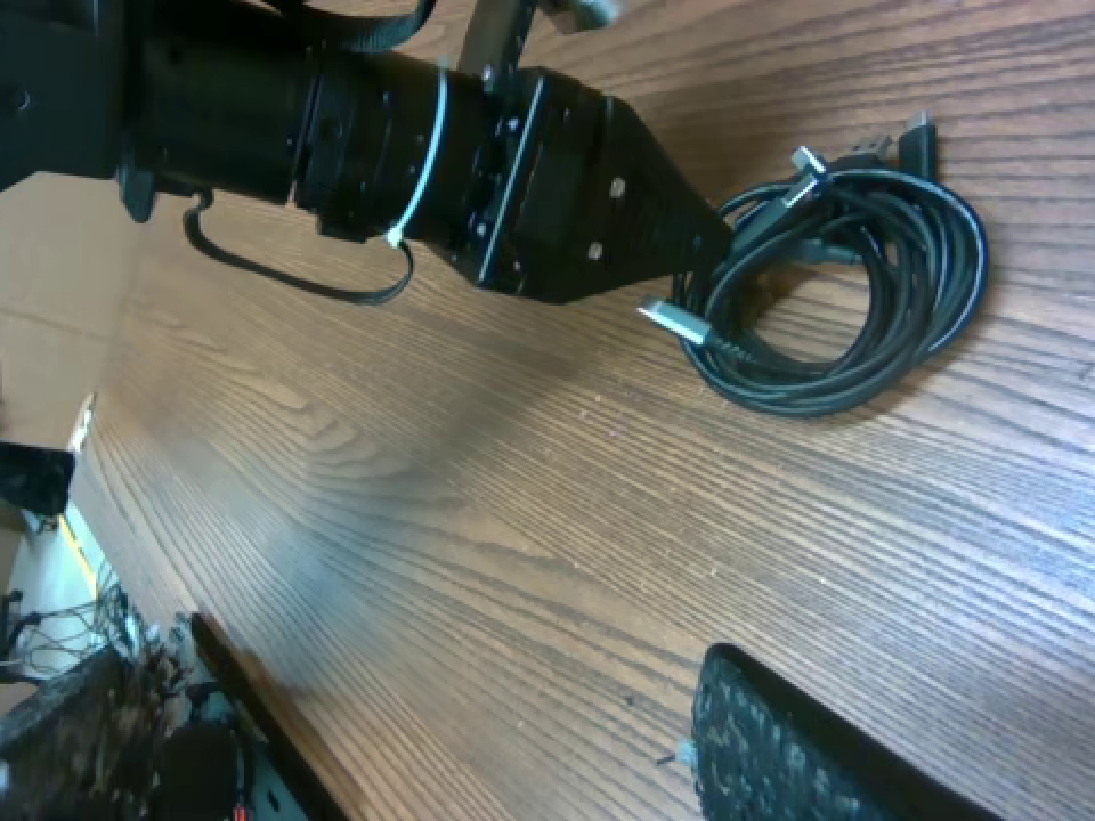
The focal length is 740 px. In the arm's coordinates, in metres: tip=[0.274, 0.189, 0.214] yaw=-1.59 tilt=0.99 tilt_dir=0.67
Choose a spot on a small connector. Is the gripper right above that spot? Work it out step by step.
Small connector: pixel (920, 137)
Spot straight below the gripper: (905, 640)
Offset right in the image ~ 0.032 m
Offset up in the image ~ 0.179 m
Image right, in the arm's axes = (cos(yaw), sin(yaw)) = (cos(-1.59), sin(-1.59)) = (-0.019, -1.000)
Image up, in the arm's axes = (-sin(yaw), cos(yaw)) = (1.000, -0.019)
Move = offset right * image right + offset up * image up = 0.032 * (-0.019, -1.000) + 0.179 * (1.000, -0.019) = (0.178, -0.035) m
New position = tip + move = (0.274, 0.189) + (0.178, -0.035) = (0.452, 0.154) m
Length of the move = sqrt(0.178**2 + (-0.035)**2) = 0.181 m
Lined up (within 0.02 m)? 0.181 >= 0.02, so no
